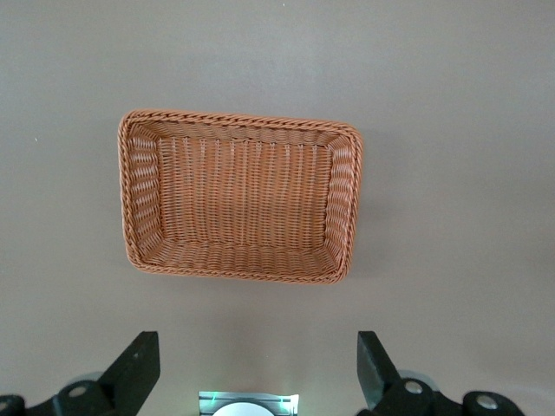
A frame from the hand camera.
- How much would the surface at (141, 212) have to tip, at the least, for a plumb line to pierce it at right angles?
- 70 deg
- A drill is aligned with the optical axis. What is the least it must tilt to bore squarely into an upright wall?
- 76 deg
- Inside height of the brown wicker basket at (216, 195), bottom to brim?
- 6.3 centimeters
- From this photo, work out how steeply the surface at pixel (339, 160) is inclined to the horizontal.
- 68 deg
